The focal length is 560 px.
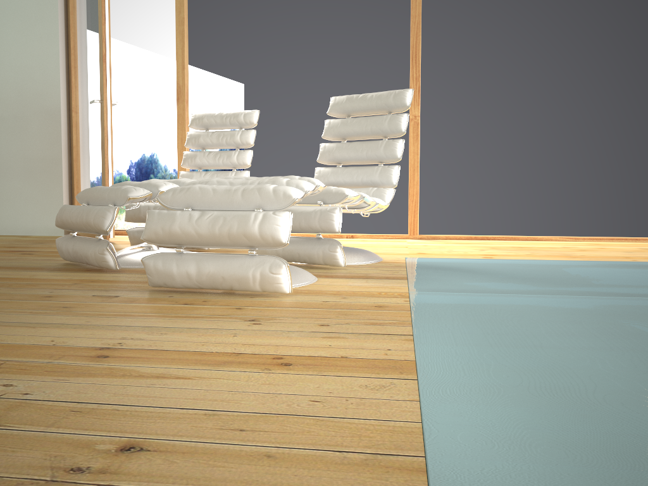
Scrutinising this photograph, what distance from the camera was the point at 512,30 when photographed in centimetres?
422

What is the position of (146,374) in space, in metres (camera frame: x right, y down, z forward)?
(-0.36, 0.30, 1.13)

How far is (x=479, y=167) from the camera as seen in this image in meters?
4.31

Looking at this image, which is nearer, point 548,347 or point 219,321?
point 548,347

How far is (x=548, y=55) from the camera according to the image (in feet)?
13.8

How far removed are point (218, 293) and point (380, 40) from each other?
9.77ft

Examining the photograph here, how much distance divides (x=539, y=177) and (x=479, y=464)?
151 inches

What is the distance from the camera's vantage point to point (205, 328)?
1511 mm

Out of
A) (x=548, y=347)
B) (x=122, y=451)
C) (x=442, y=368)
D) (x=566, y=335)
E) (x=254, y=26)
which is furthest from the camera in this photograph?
(x=254, y=26)

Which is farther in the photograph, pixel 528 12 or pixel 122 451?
pixel 528 12

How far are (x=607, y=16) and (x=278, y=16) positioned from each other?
97.4 inches

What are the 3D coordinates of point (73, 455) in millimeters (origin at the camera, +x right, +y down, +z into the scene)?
(-350, 321, 783)

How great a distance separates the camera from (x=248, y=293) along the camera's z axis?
80.4 inches

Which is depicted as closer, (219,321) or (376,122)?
(219,321)

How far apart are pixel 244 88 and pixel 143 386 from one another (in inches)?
147

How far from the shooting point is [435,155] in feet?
14.3

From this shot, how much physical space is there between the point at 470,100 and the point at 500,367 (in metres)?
3.43

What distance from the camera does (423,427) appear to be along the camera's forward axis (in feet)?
2.89

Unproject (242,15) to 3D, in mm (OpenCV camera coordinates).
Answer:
(-649, -1682, 4479)

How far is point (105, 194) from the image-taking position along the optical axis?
2.72m

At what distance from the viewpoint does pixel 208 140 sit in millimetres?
4109

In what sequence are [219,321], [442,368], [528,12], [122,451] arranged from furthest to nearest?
[528,12] → [219,321] → [442,368] → [122,451]

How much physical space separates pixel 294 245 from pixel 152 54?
24099mm
